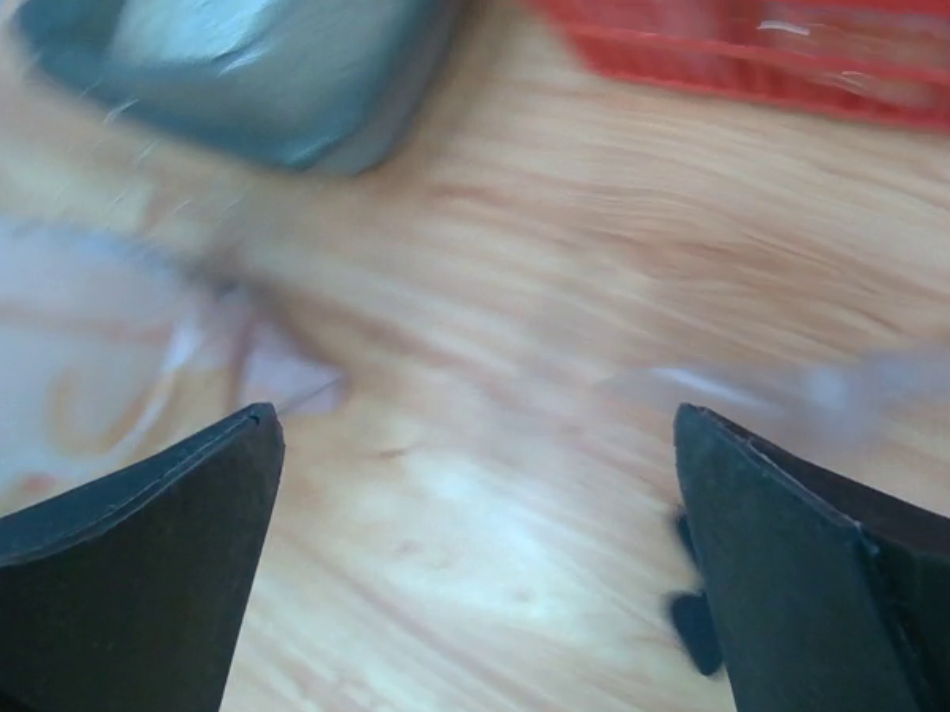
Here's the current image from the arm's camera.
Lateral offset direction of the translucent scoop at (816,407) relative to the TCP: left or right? That's right.
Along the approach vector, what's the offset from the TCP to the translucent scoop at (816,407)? It's 9.9 cm.
